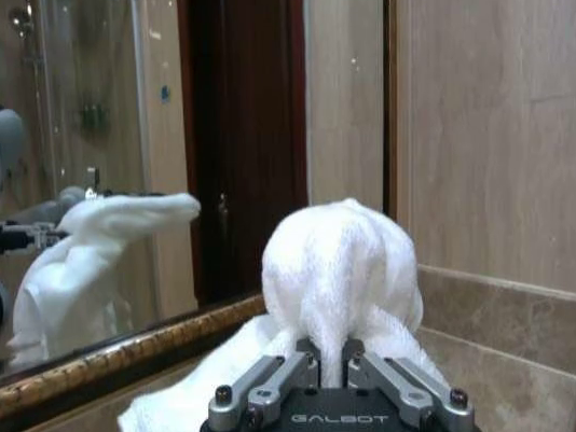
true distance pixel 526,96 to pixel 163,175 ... 1570 mm
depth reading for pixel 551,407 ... 565 mm
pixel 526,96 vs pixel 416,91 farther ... Pixel 416,91
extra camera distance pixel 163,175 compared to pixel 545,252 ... 1135 mm
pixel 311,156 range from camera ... 1115 mm
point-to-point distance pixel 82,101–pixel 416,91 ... 2151 mm
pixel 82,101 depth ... 2281 mm
